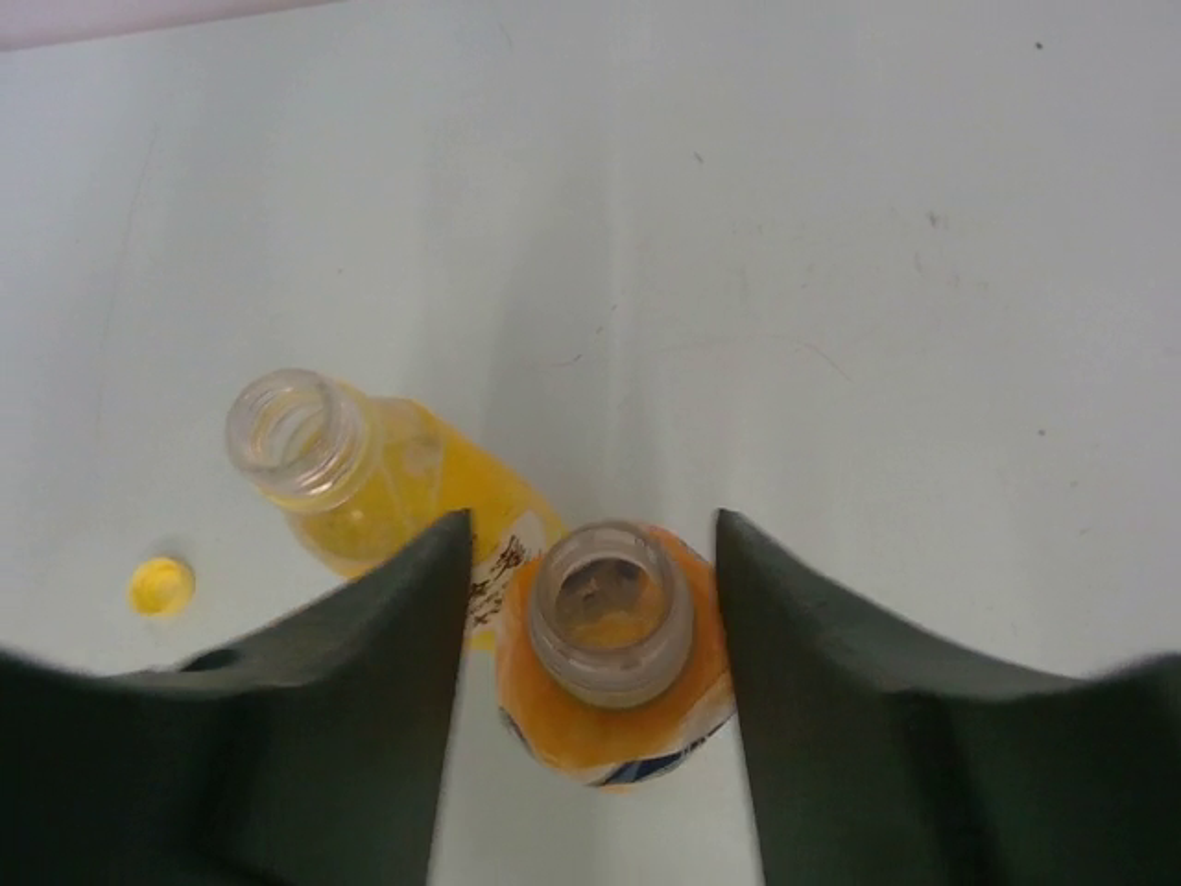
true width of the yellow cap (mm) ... 33
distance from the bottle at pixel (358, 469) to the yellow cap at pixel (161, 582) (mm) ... 285
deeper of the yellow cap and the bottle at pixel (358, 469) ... yellow cap
